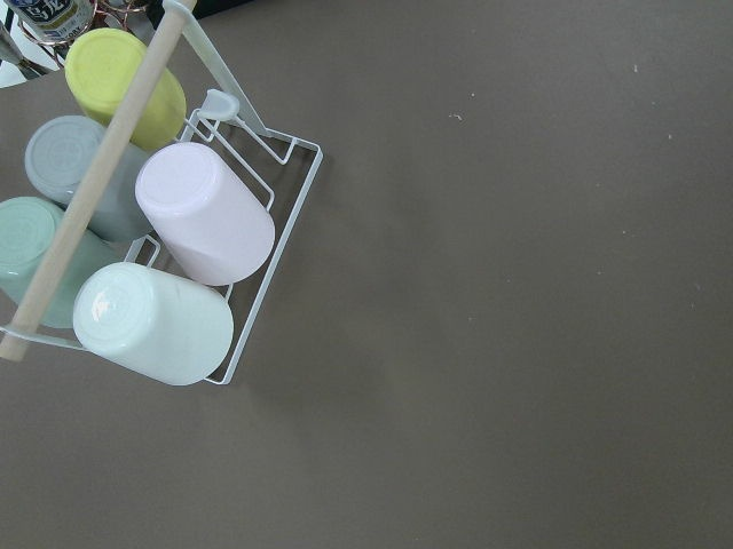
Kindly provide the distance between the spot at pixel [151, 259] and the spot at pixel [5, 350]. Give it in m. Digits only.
0.199
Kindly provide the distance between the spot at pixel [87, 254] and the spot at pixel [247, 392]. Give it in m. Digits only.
0.171
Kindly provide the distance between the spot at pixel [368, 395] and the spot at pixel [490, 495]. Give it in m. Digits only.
0.123
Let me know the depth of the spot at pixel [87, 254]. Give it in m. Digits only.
0.361
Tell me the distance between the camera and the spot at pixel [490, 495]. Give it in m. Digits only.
0.415
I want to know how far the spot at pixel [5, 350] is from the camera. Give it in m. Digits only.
0.296
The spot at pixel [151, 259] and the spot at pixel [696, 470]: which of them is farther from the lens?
spot at pixel [151, 259]
